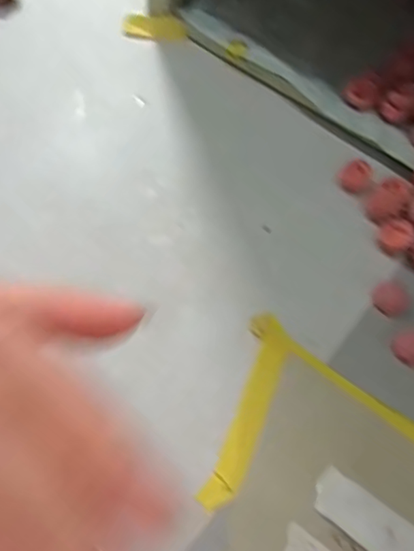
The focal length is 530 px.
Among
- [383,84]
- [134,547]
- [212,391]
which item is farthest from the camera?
[383,84]

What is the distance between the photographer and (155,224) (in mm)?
330

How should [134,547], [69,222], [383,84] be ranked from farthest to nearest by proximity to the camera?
[383,84]
[69,222]
[134,547]

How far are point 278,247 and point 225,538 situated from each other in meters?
0.17

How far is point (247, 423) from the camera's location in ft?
0.92

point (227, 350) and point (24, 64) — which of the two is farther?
point (24, 64)

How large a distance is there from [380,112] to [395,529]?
251mm

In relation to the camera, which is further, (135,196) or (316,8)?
(316,8)

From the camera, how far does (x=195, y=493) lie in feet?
0.85

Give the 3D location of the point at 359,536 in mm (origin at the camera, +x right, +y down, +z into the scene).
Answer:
(74, 129, 259)

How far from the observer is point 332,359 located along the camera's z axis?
0.30 metres

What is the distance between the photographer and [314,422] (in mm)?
281

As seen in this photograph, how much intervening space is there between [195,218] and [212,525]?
0.18 metres

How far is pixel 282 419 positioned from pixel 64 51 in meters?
0.30

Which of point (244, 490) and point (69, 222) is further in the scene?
point (69, 222)

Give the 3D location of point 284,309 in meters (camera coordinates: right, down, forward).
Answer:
(0.043, 0.022, 0.314)

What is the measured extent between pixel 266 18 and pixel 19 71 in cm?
17.8

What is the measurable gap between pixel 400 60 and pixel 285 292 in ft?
0.59

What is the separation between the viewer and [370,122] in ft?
1.21

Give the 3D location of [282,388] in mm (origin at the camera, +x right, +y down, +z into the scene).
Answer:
(39, 63, 289)

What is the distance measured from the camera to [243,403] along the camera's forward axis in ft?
0.93

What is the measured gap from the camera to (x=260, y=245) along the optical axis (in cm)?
33.6

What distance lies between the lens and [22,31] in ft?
1.30
